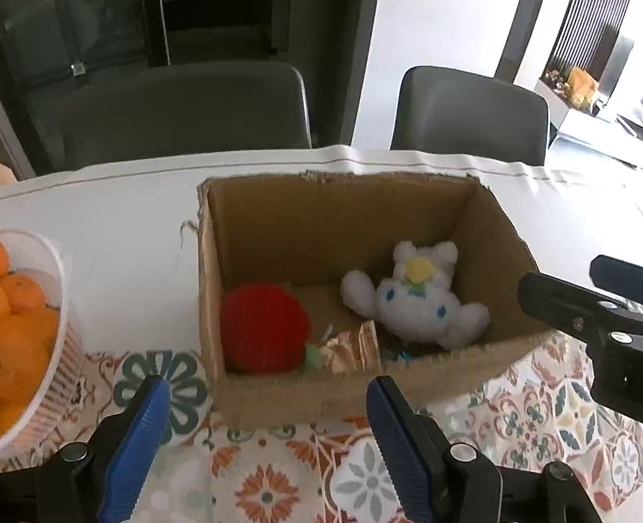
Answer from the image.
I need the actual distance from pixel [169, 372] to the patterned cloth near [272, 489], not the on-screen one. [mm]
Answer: 144
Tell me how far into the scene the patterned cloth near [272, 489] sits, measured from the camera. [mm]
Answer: 260
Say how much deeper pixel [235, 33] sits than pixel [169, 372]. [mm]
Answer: 1488
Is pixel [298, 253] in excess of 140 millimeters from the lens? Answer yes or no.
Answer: Yes
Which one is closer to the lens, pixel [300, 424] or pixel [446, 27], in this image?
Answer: pixel [300, 424]
